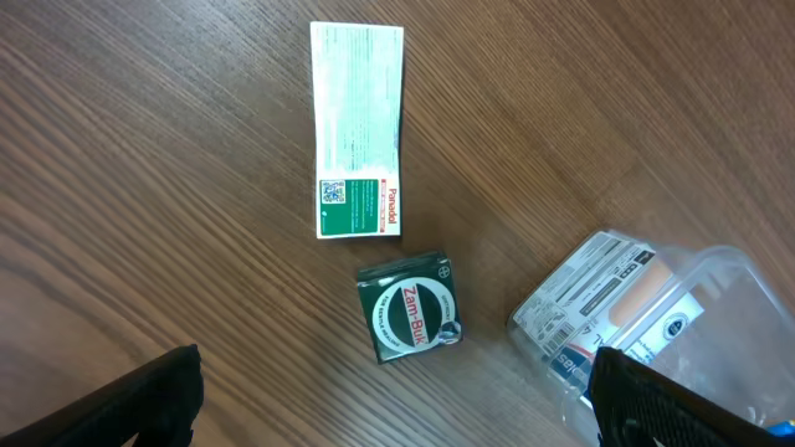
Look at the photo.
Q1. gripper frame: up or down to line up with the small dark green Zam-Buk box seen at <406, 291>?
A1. down

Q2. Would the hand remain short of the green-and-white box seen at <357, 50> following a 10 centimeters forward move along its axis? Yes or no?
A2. Yes.

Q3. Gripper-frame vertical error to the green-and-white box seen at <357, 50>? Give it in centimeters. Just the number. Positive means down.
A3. -6.1

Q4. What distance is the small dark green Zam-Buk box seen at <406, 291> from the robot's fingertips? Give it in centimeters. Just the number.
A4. 16.3

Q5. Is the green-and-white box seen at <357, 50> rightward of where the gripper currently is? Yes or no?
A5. No.

